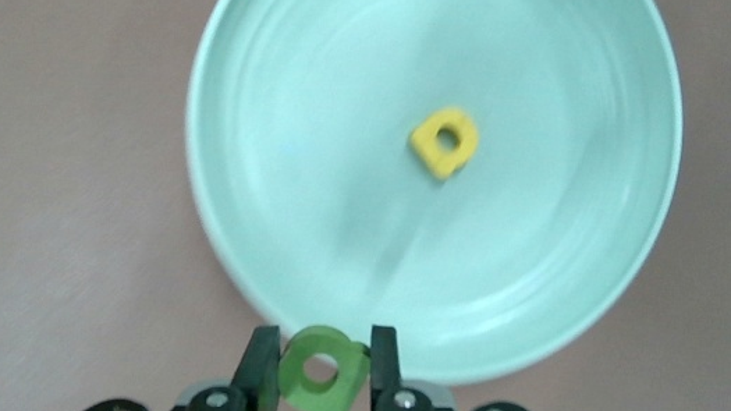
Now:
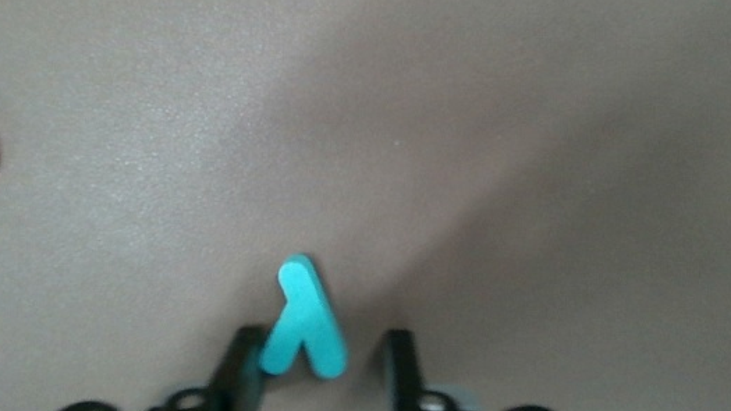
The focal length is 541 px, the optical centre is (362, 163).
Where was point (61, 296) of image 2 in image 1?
out of view
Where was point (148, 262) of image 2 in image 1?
out of view
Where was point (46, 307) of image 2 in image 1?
out of view
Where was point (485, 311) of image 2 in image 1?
out of view
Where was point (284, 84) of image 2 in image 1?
out of view
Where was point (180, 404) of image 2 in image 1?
on the gripper
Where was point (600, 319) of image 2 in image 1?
out of view
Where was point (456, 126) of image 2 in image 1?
out of view
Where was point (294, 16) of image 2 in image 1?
out of view
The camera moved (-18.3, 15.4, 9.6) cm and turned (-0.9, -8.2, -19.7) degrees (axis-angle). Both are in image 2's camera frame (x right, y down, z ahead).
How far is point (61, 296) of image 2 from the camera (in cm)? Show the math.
Same point in image 1: out of view, so can't triangulate
Depth by eye ~ 15.9 cm
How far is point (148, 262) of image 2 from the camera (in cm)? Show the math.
Same point in image 1: out of view, so can't triangulate
Depth by eye ~ 15.8 cm
